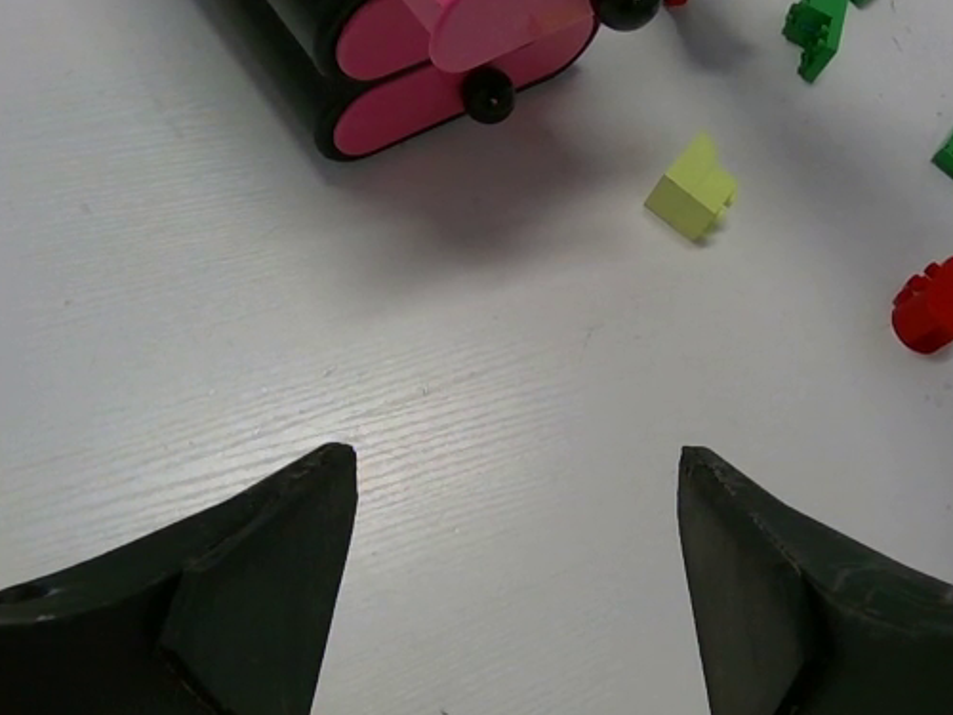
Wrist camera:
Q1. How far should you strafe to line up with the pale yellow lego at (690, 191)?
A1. right by 4 inches

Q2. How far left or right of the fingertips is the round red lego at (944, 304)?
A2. right by 10 inches

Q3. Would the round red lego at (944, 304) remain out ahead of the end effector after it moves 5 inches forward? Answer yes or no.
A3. yes

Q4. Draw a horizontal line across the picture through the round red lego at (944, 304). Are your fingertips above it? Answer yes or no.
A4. no

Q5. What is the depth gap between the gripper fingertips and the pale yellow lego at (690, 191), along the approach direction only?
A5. 11 inches

